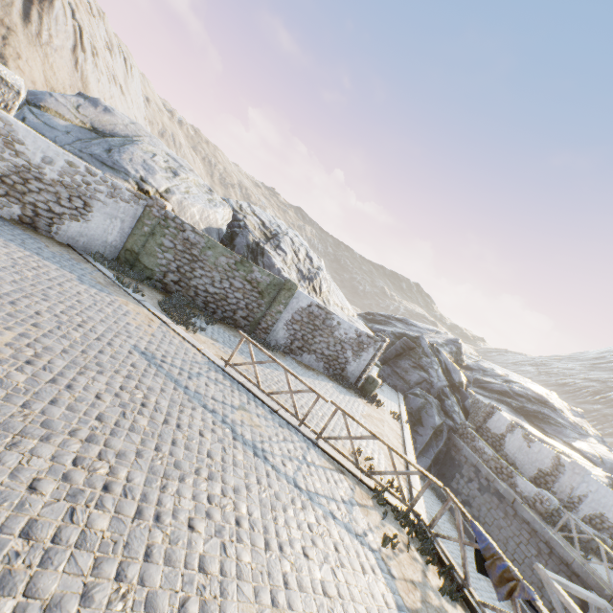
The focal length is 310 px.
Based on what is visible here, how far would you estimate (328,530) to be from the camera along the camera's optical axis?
19.1 ft

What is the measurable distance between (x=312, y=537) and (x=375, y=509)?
2.63 meters

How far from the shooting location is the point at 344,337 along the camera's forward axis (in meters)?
15.6

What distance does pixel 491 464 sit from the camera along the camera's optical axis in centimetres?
1797

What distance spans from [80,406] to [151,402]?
129 centimetres

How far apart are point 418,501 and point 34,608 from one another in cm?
864

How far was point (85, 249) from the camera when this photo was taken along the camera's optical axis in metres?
11.7

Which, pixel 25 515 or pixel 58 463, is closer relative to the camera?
pixel 25 515

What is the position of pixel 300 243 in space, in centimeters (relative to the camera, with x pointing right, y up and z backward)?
(-53, 533, -2606)

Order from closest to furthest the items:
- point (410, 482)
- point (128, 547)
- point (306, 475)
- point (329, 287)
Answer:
point (128, 547) → point (306, 475) → point (410, 482) → point (329, 287)

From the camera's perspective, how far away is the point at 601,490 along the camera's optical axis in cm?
1504

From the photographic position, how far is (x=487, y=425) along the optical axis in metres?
20.6

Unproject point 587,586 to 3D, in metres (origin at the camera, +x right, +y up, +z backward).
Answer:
(10.93, -10.89, -11.91)

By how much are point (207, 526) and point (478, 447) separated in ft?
65.7

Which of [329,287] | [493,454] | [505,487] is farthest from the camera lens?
[329,287]

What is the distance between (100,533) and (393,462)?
6662 mm

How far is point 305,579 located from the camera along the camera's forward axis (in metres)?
4.59

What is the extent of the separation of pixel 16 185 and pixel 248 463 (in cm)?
1175

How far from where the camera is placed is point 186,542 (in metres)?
4.08

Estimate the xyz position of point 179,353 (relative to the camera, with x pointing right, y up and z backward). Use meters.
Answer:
(-3.62, -1.35, -8.73)

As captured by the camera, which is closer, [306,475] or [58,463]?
[58,463]

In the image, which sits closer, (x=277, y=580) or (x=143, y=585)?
(x=143, y=585)

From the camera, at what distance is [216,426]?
22.0 ft
